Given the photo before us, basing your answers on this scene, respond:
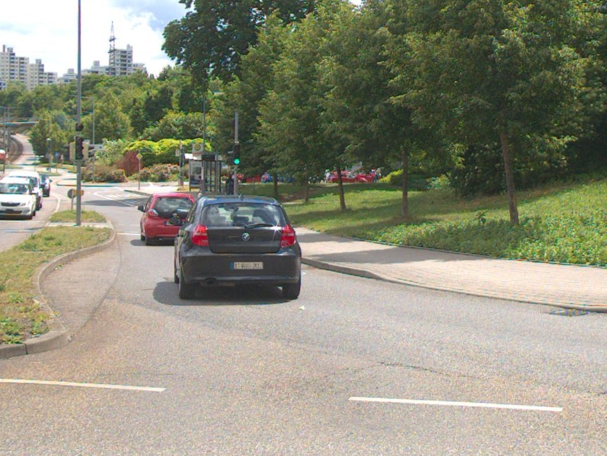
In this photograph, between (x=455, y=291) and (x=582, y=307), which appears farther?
(x=455, y=291)

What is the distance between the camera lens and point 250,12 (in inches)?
2620

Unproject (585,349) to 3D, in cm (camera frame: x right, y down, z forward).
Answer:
(274, 113, 926)

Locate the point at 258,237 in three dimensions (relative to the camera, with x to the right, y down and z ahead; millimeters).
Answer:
(-597, 117, 12872)

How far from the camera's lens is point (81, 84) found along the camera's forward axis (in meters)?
35.9

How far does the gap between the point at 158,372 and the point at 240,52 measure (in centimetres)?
6079

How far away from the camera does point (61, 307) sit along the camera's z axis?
1306 centimetres

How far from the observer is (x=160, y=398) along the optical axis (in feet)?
24.7

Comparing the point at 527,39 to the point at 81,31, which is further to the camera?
the point at 81,31

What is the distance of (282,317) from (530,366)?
4.27 metres

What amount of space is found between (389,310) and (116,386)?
5.38 metres

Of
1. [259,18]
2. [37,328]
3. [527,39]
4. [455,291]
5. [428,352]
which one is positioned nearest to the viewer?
[428,352]

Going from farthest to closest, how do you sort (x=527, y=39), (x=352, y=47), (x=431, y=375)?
(x=352, y=47) → (x=527, y=39) → (x=431, y=375)

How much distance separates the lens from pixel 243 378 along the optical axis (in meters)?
8.17

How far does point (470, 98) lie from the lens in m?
22.6

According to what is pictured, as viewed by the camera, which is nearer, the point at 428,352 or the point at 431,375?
the point at 431,375

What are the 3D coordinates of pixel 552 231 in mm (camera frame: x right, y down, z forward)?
(5682, 89, 21693)

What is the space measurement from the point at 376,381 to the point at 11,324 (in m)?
4.02

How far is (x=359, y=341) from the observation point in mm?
10059

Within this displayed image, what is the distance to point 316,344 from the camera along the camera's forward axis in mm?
9813

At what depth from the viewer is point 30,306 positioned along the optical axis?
38.7ft

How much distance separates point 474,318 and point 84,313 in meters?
4.86

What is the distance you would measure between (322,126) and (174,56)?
1269 inches
